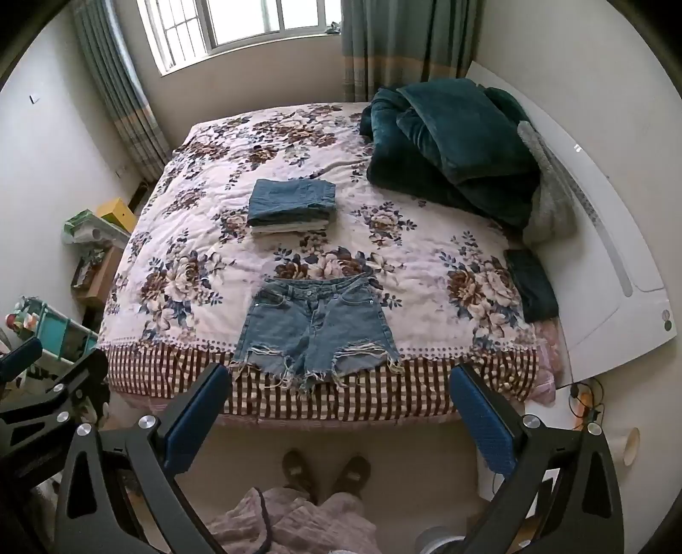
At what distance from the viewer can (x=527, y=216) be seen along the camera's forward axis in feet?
2.579

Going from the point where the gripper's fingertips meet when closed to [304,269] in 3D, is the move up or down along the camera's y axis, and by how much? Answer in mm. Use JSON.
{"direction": "up", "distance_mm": 106}

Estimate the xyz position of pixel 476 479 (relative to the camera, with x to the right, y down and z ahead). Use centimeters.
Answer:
(69.8, 94.2, 91.9)

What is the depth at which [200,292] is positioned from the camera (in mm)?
859

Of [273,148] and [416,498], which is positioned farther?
[273,148]

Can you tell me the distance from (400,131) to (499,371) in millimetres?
1002

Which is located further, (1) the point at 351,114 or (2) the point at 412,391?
(1) the point at 351,114

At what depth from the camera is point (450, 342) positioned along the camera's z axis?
752 mm

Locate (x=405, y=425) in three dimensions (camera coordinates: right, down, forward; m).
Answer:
(0.209, 0.411, 0.709)

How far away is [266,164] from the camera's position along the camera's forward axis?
1179 millimetres

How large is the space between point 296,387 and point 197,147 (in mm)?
1579

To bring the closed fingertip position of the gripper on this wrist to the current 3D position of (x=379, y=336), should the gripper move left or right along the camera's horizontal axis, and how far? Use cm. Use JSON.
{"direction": "right", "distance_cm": 12.3}

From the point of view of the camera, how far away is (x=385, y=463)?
100.5cm

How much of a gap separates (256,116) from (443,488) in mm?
2437

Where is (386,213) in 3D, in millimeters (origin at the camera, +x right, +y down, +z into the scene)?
(197, -306, 1005)

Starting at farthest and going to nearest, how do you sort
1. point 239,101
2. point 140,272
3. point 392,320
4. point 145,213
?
point 239,101, point 145,213, point 140,272, point 392,320

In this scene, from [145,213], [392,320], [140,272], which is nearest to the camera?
[392,320]

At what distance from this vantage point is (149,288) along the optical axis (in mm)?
880

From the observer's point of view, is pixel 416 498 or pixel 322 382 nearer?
pixel 322 382

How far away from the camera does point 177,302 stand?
0.844 meters

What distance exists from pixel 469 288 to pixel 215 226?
1018 mm

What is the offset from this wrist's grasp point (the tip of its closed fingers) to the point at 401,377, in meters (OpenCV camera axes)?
(0.183, 0.212, 0.581)

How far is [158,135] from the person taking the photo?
158.9 cm

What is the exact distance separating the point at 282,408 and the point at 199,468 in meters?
0.857

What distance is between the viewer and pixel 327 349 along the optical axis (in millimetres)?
742

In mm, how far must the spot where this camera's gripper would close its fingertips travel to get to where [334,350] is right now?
626

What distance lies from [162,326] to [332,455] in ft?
2.981
